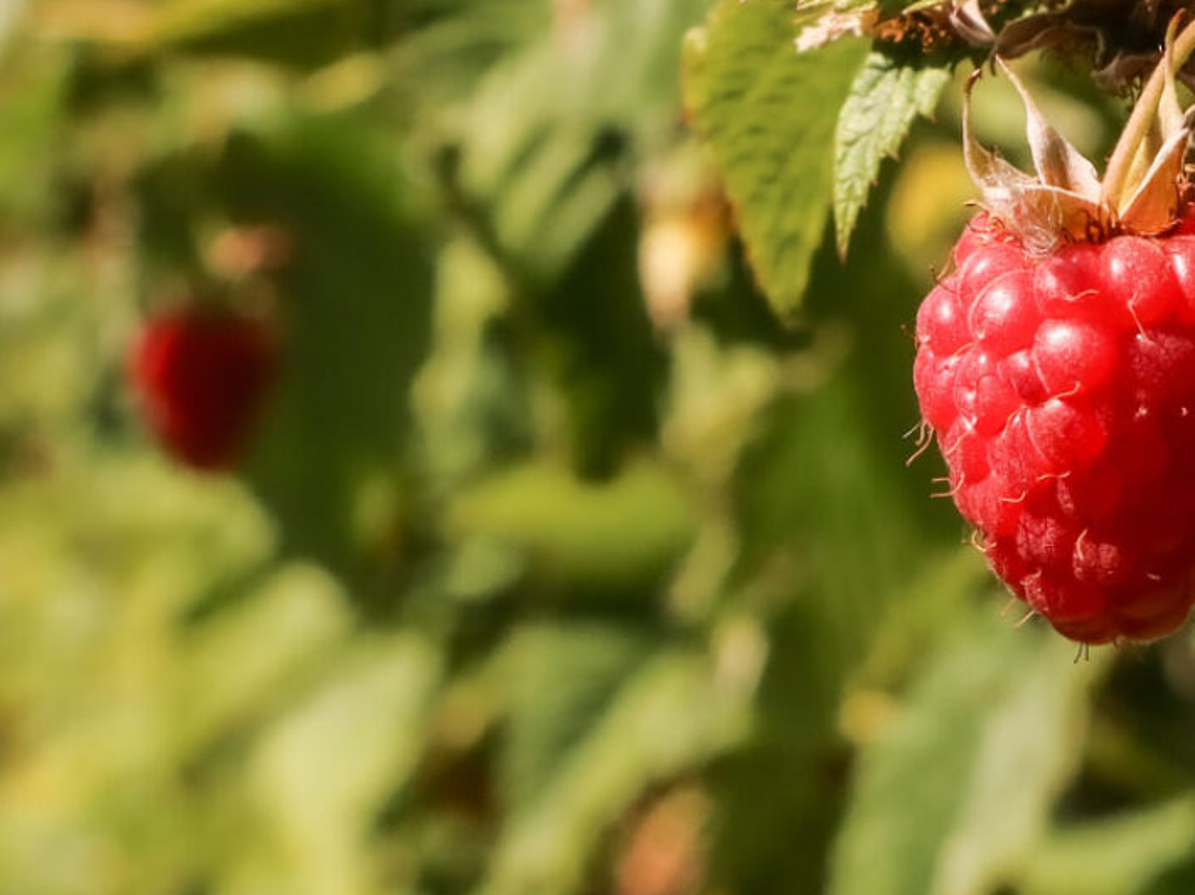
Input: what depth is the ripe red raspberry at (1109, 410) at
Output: 14.3 centimeters
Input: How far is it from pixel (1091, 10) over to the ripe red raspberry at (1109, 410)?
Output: 2.4 centimeters
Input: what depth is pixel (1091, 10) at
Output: 15.4 centimeters
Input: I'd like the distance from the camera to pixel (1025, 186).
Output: 14.9 centimeters
